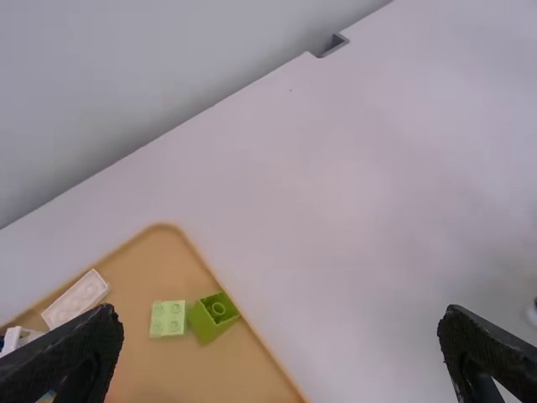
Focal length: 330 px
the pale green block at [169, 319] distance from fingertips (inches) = 9.9
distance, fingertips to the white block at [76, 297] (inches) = 12.8
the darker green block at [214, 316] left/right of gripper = left
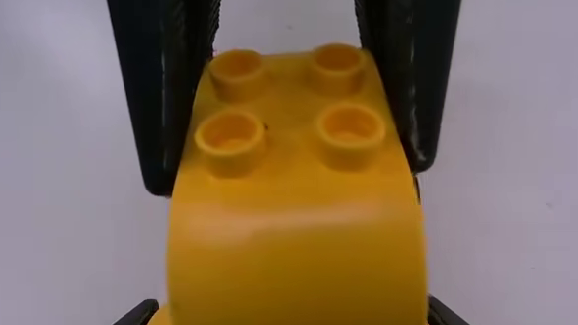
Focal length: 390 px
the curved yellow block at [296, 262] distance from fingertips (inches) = 1.9
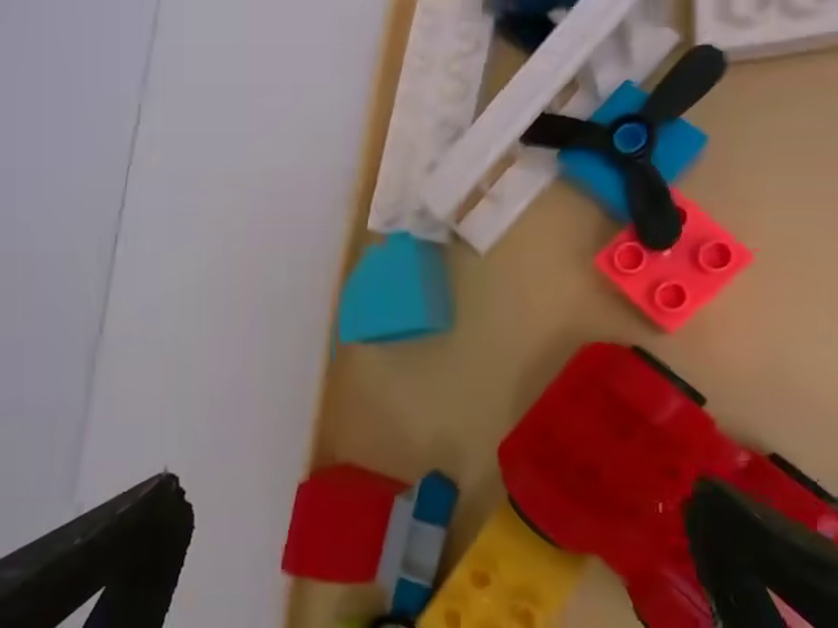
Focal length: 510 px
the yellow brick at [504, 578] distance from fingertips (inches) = 3.4
